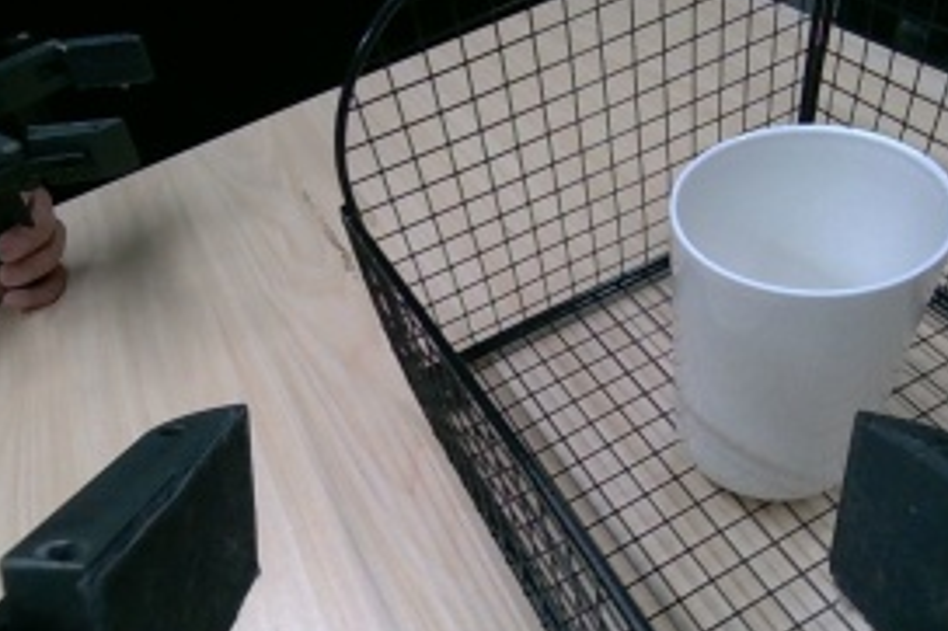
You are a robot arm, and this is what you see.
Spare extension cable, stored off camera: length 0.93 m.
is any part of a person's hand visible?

Yes, some fingers show at the left edge.

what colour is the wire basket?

Black

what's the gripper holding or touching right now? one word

Nothing

Does the cup seen at 806,301 measure less than 15 cm from side to side?

yes

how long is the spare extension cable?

0.93 m

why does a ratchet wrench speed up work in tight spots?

It turns the fastener one way and clicks freely the other, so you don't have to lift and reseat it each stroke.

